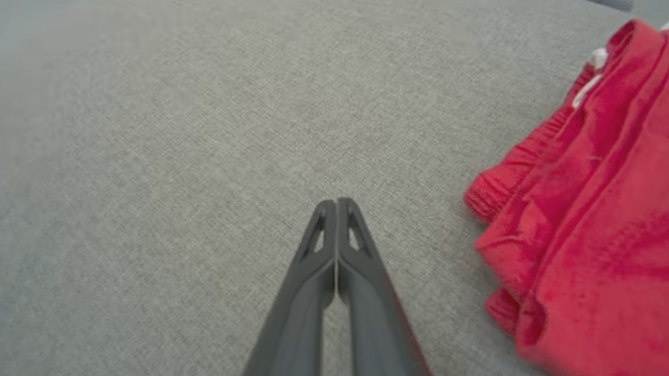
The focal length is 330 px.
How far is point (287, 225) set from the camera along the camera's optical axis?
158mm

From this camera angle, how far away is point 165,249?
0.163 meters

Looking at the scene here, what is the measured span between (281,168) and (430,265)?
88 millimetres

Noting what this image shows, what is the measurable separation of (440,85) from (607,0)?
0.489 meters

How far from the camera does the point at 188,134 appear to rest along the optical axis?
19.9 cm

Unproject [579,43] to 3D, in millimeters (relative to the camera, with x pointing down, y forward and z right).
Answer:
(-91, 206, 154)

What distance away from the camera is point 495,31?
21.9cm

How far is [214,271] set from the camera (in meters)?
0.153

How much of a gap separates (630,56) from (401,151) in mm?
94

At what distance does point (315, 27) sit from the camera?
0.789ft

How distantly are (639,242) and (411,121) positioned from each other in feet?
0.359

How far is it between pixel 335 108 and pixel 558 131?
111mm

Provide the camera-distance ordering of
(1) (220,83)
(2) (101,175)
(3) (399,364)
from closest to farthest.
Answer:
(3) (399,364) → (2) (101,175) → (1) (220,83)

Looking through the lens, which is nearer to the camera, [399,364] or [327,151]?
[399,364]

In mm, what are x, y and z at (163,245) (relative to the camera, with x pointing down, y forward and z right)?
(29, 164, -87)

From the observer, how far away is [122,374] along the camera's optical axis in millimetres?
139

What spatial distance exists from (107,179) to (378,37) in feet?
0.643

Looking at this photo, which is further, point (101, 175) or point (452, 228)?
point (101, 175)

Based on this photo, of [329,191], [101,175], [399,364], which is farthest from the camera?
[101,175]

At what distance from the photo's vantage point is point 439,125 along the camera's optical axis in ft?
0.583

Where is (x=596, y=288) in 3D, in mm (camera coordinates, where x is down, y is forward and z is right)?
(28, 93, 73)

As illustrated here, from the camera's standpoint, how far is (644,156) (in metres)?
0.104

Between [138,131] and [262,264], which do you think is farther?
[138,131]
